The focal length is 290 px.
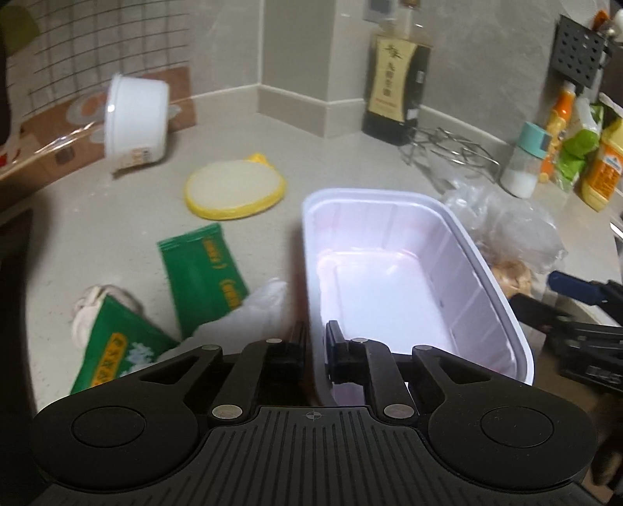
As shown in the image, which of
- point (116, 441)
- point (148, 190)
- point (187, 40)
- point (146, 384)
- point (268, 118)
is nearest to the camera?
point (116, 441)

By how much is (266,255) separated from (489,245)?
0.190 metres

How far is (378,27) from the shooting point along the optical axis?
0.361 metres

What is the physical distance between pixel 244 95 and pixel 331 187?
325 mm

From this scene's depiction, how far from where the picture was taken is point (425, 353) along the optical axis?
89 millimetres

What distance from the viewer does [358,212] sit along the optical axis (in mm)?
216

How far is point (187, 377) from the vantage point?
71mm

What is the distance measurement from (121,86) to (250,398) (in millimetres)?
371

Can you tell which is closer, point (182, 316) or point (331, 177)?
point (182, 316)

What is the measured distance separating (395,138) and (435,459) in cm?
46.7

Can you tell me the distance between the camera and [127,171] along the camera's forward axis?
335mm

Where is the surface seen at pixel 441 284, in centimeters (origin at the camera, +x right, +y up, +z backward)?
(9.9, -2.1, -20.8)

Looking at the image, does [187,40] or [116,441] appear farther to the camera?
[187,40]

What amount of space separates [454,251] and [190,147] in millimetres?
380

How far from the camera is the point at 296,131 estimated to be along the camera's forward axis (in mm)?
449

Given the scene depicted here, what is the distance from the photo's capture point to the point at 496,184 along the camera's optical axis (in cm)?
38.9

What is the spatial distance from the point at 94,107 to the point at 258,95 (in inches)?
12.44

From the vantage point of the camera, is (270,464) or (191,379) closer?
(270,464)

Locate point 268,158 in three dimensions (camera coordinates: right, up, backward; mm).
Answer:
(-58, 129, -367)

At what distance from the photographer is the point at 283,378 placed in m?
0.098

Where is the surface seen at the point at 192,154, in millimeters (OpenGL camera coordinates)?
(-171, 146, -373)

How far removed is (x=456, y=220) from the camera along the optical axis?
198 millimetres

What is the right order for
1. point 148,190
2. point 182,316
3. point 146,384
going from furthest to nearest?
1. point 148,190
2. point 182,316
3. point 146,384
